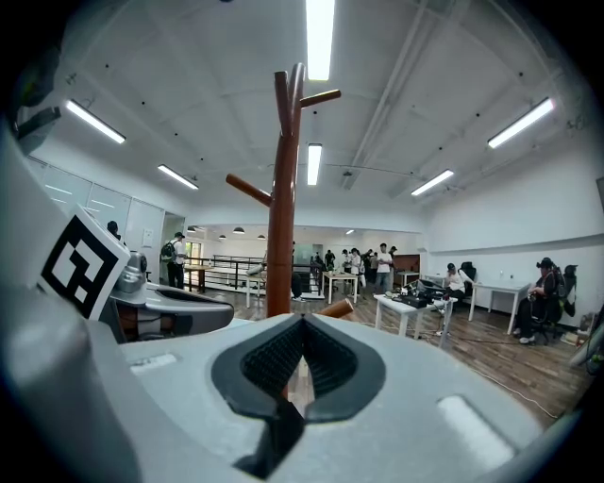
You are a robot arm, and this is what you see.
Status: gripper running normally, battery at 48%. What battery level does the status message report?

The battery is at 48%.

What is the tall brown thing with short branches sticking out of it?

It looks like a wooden coat rack.

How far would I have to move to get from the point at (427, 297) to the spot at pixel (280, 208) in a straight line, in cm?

about 181 centimeters

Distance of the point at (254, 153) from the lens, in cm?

about 305 centimeters

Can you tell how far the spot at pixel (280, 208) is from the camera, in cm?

about 18 centimeters

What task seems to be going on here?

The gripper seems to be approaching a wooden stand, perhaps to hang something on it or take something off.

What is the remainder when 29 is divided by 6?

The remainder is 5.

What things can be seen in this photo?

There is a gripper, a branched wooden stand, a black and white square marker, white tables, ceiling lights, a railing and several people.

